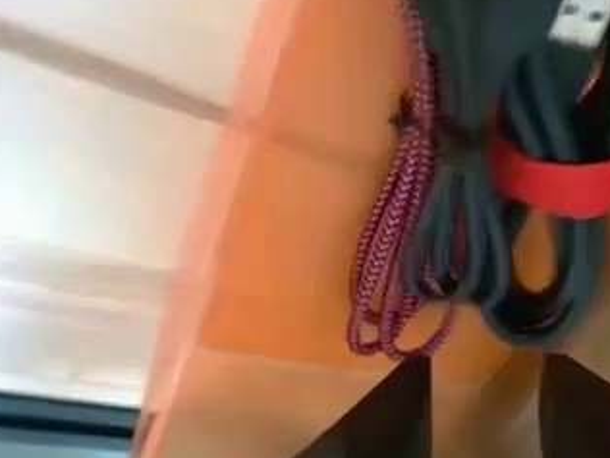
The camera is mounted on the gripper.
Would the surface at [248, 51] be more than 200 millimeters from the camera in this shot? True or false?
false
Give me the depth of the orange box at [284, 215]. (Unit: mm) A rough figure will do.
174
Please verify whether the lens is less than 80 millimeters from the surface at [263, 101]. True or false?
false
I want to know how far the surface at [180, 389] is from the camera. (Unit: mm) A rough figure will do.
205
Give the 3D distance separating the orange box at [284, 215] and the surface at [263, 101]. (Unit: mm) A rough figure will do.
32
